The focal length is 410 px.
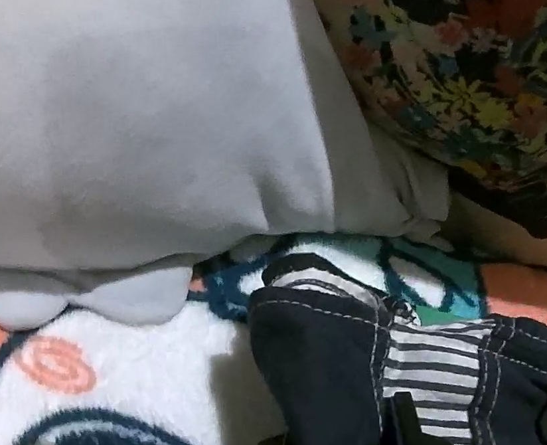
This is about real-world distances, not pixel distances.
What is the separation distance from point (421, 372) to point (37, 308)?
150 millimetres

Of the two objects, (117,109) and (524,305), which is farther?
(524,305)

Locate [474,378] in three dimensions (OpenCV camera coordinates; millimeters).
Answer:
(64, 49, 112)

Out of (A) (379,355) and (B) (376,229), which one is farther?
(B) (376,229)

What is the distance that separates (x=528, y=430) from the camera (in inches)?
4.18

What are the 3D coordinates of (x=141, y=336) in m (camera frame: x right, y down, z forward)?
(-0.056, 0.044, 0.159)

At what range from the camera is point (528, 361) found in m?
0.12

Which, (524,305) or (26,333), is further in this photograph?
(524,305)

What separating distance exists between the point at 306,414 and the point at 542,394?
87 millimetres

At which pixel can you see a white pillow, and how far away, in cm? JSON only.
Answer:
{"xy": [79, 70], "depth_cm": 9.7}

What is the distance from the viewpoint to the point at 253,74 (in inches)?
4.99

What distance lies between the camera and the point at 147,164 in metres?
0.12

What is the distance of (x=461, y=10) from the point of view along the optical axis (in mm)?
117

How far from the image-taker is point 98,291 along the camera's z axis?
0.16m

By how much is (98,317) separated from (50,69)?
10.5cm

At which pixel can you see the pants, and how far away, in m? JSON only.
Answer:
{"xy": [318, 376], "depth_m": 0.106}

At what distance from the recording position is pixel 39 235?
0.13 metres

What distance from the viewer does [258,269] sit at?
193 millimetres

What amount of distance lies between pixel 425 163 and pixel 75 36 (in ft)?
0.56
